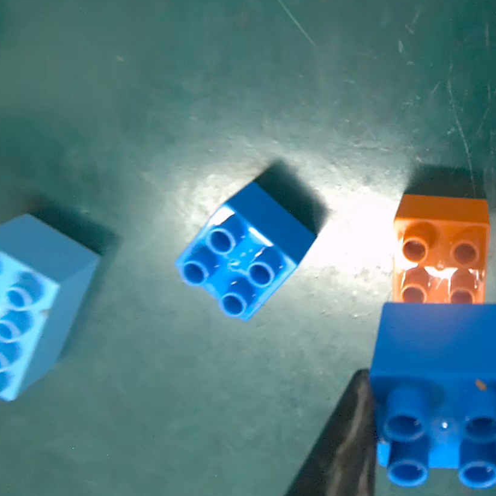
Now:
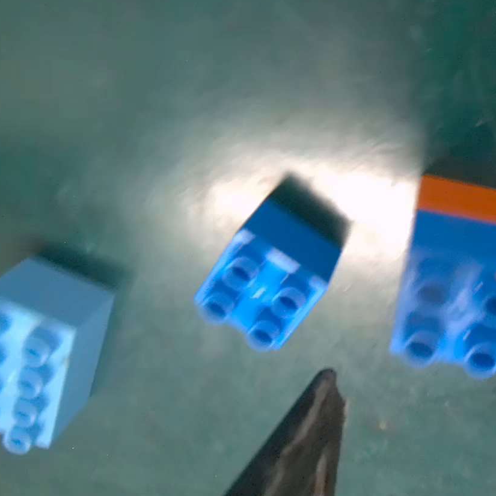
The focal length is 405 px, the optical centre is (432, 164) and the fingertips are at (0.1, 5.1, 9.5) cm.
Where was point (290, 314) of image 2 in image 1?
[263, 284]
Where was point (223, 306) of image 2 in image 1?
[202, 268]
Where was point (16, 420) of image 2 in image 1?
out of view
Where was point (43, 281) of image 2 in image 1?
[36, 235]
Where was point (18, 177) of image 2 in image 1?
[30, 137]
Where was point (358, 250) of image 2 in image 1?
[332, 236]
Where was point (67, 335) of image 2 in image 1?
[49, 289]
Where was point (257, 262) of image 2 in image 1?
[237, 232]
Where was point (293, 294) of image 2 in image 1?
[267, 266]
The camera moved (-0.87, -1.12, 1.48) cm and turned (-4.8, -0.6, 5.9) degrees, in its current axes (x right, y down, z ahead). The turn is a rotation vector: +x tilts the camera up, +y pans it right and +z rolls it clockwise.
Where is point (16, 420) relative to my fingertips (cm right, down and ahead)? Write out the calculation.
Match in image 1: out of view, so can't triangulate
Depth by eye ~ 15.2 cm
Right of the camera ~ -15.7 cm
Down from the camera ~ 9.0 cm
From the fingertips = (right, down, depth) - fingertips = (-15.7, 9.0, 15.2) - (0.1, 5.1, 9.5) = (-15.8, 3.9, 5.7) cm
Would the fingertips close on that exact spot? no
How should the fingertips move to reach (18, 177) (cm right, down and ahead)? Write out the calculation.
Match in image 1: (30, 137)
Lens distortion: small, but non-square pixels can throw off triangulation
Depth by eye ~ 14.3 cm
Right of the camera = (x - centre x) * depth / focal length = (18 - 432) * 14.3 / 405 = -14.6 cm
Down from the camera = (y - centre y) * depth / focal length = (177 - 164) * 14.3 / 405 = 0.5 cm
From the fingertips = (right, down, depth) - fingertips = (-14.6, 0.5, 14.3) - (0.1, 5.1, 9.5) = (-14.7, -4.6, 4.8) cm
Would the fingertips close on that exact spot? no
